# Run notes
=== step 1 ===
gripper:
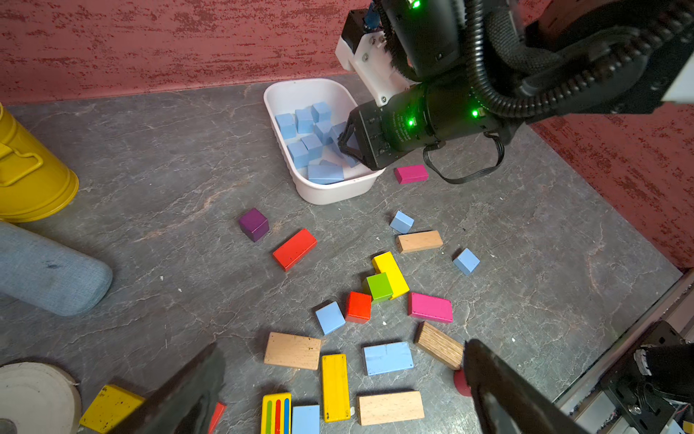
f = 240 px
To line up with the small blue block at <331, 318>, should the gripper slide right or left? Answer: Left
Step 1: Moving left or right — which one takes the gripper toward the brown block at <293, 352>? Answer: Left
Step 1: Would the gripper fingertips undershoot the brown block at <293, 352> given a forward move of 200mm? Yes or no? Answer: No
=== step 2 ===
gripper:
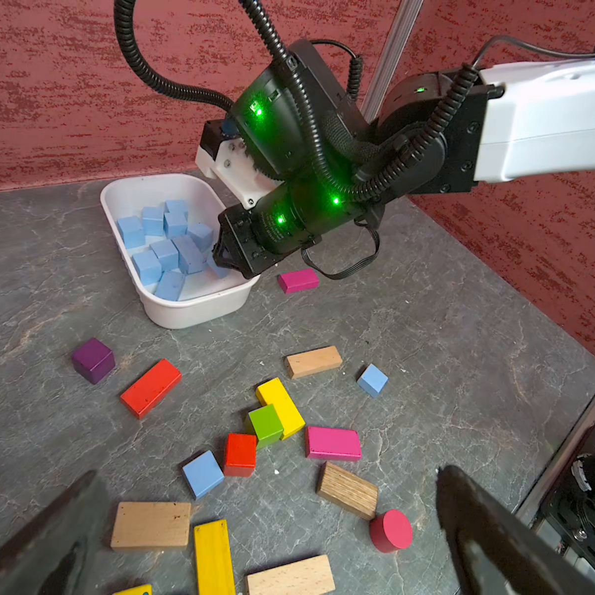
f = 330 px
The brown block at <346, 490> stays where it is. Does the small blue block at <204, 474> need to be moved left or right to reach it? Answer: Right
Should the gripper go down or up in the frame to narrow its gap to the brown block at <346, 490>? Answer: Down
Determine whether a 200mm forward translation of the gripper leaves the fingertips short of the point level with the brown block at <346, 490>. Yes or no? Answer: No
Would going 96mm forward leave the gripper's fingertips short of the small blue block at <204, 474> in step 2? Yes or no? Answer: Yes
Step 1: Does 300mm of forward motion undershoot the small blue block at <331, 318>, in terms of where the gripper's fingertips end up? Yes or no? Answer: No
